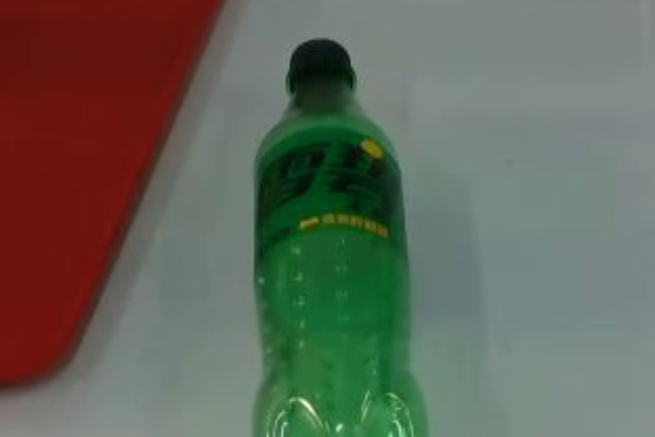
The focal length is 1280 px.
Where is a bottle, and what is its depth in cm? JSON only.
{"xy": [339, 414], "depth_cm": 44.0}
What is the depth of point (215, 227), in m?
0.566
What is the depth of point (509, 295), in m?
0.535
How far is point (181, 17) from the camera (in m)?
0.665
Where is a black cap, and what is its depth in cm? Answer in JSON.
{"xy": [322, 57], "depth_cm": 57.5}
